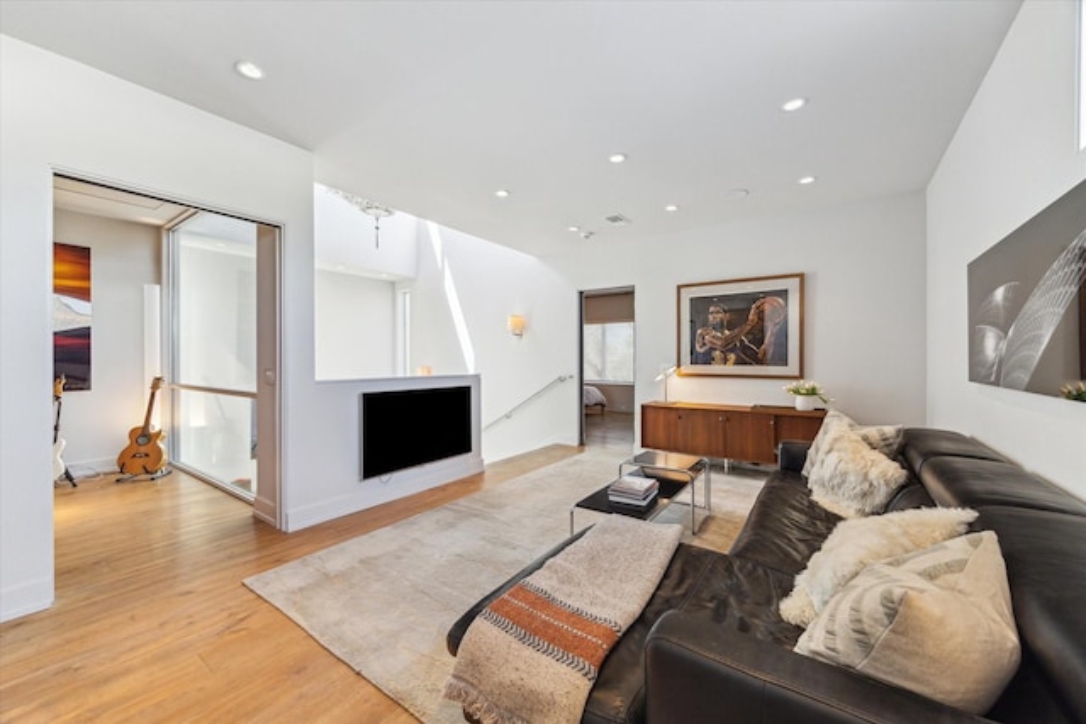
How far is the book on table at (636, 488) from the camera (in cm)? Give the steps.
Edge pixels: (608, 486), (657, 494)
Physical span ≈ 30.7 cm
Span in the image = √((657 − 608)² + (494 − 486)²) = 50 px
Focal length ≈ 440 px
Distance from the camera = focal length × physical span ÷ span in the image = 440 × 30.7 ÷ 50 = 270.2 cm
